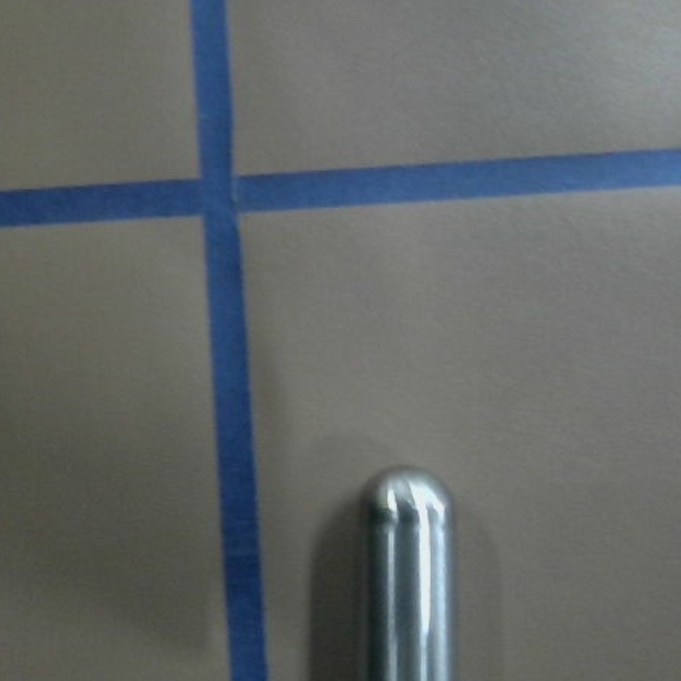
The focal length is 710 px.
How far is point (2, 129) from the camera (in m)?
0.188
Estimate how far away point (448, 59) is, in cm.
18.8
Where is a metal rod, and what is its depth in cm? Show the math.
Position in the image: (417, 564)
Endpoints: (367, 589), (453, 589)
Apparent size = 453 - 367 = 86 px
Physical size ≈ 2.1 cm
Depth = focal length × physical size / apparent size = 710 × 2.1 / 86 = 17.3 cm
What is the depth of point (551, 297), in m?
0.186
